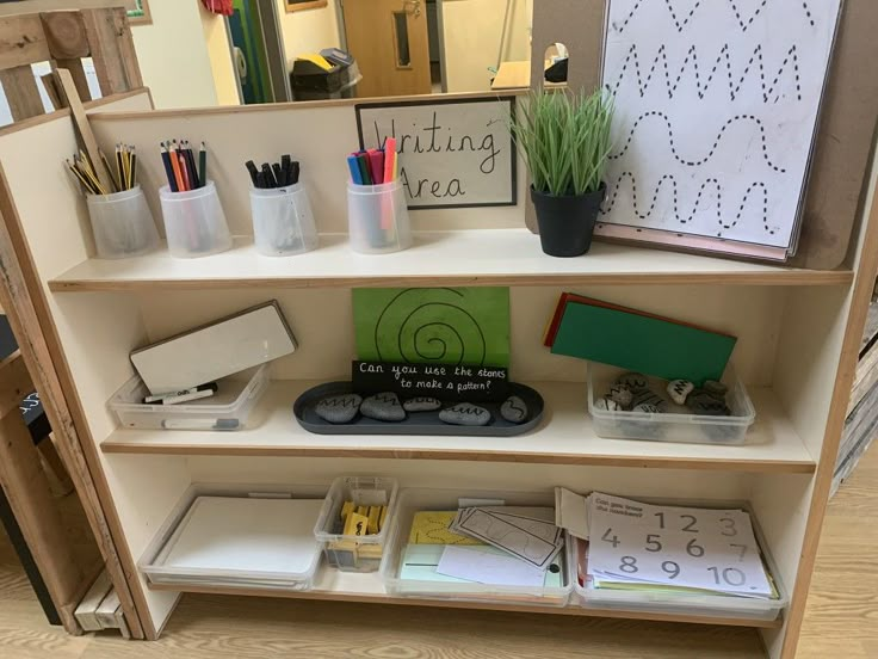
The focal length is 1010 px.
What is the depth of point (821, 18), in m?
1.39
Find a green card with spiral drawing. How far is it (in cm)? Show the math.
Pixel: (433, 325)
Edges: (354, 322), (508, 327)
Span in pixels = sqrt((508 - 354)**2 + (327 - 322)**2) = 154 px
Actual span ~ 28.3 cm
Depth = focal length * actual span / span in pixels = 1010 * 28.3 / 154 = 185.6 cm
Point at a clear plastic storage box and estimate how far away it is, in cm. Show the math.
Pixel: (687, 599)
Edges: (575, 595), (785, 590)
Span in pixels = sqrt((785 - 575)**2 + (595 - 590)**2) = 210 px
Actual span ~ 37.4 cm
Depth = focal length * actual span / span in pixels = 1010 * 37.4 / 210 = 179.9 cm
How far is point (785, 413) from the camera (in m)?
1.76
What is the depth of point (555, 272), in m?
1.53
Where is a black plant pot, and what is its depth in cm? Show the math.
Pixel: (567, 221)
Edges: (543, 251), (601, 183)
Span in pixels = sqrt((601 - 543)**2 + (251 - 183)**2) = 89 px
Actual span ~ 13.7 cm
Depth = focal length * actual span / span in pixels = 1010 * 13.7 / 89 = 155.5 cm
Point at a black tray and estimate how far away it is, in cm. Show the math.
Pixel: (416, 418)
Edges: (292, 411), (540, 418)
Span in pixels = sqrt((540 - 292)**2 + (418 - 411)**2) = 248 px
Actual span ~ 44.2 cm
Depth = focal length * actual span / span in pixels = 1010 * 44.2 / 248 = 180.0 cm
